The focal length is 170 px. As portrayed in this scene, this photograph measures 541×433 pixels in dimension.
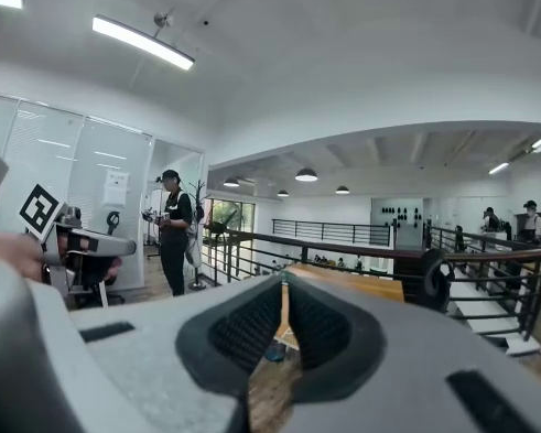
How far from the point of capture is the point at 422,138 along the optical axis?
3.232 meters

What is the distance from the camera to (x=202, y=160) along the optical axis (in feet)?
9.353

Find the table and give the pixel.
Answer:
[352,287]

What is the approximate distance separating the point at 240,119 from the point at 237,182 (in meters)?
2.881

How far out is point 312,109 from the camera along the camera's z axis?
67.10 inches

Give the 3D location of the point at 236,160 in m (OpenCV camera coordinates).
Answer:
(-0.573, -0.914, 2.617)

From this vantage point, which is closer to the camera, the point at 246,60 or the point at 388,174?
the point at 246,60

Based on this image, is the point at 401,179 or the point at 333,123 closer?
the point at 333,123

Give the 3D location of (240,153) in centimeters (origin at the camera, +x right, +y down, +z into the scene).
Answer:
(-47.8, -97.4, 247.6)

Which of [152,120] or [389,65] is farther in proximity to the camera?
[152,120]

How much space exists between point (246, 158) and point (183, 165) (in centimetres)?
124.1

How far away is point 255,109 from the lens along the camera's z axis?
2.358 meters

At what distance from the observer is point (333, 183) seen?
716.7 centimetres

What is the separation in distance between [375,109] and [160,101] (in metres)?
3.085

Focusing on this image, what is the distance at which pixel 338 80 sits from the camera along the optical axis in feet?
4.864

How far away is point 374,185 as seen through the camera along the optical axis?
6.176 metres

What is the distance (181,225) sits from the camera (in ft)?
6.332

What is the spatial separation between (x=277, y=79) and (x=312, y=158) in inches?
159.73
